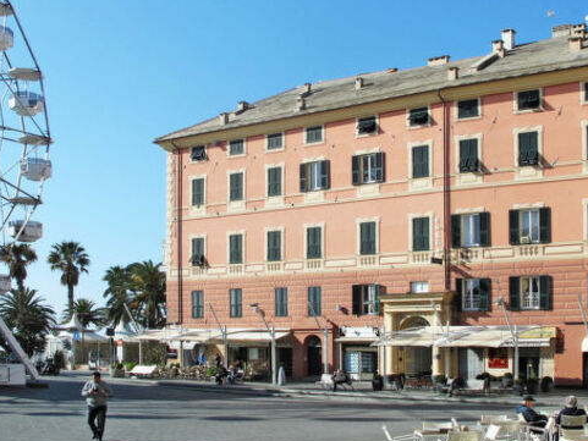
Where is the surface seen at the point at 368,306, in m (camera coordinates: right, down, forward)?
(3.71, 4.25, 50.26)

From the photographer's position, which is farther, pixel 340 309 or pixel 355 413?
pixel 340 309

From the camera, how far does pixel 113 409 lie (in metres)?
31.2

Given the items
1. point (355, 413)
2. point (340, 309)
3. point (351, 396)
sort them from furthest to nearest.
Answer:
point (340, 309) → point (351, 396) → point (355, 413)

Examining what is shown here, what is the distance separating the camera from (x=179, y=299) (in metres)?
58.7

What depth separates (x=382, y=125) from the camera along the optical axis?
1997 inches

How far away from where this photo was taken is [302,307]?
173 feet

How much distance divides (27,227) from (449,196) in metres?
19.4

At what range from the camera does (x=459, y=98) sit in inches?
1886

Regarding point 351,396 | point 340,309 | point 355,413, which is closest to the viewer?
point 355,413

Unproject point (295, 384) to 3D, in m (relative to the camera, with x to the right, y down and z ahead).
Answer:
(0.07, 7.92, 49.18)

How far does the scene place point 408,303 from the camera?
158 ft

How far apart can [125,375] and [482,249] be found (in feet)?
78.5

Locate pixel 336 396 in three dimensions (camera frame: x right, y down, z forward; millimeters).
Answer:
(1772, 7256, 41900)

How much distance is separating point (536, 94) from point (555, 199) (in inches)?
195

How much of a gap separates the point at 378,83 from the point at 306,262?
1053 cm

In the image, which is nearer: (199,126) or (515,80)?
(515,80)

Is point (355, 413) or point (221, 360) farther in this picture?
point (221, 360)

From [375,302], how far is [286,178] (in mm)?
8773

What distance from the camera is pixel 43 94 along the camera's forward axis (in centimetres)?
4136

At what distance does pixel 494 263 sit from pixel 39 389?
20.6m

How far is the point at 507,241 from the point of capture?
45841mm

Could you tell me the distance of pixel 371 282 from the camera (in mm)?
50270
